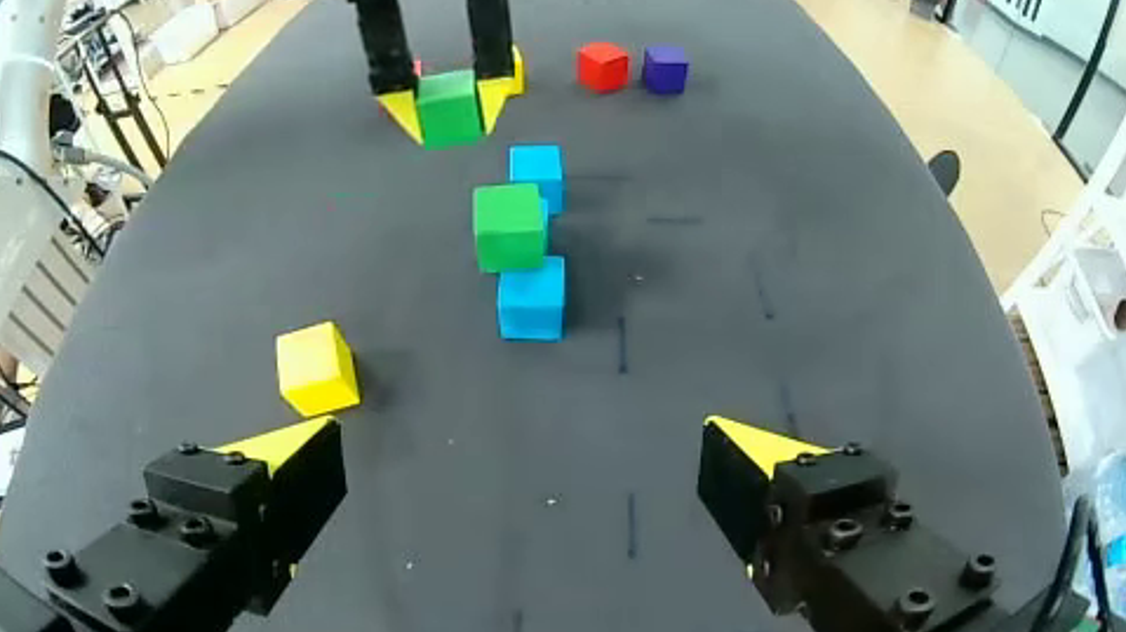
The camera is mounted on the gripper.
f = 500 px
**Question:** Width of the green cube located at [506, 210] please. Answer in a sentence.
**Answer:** In reality, the green cube located at [506, 210] is 0.030 metres wide.

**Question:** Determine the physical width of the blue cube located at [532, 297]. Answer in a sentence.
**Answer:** The physical width of the blue cube located at [532, 297] comes out to 0.030 metres.

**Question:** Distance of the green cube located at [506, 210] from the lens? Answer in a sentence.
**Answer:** By my estimate, the green cube located at [506, 210] is 0.220 metres from the camera.

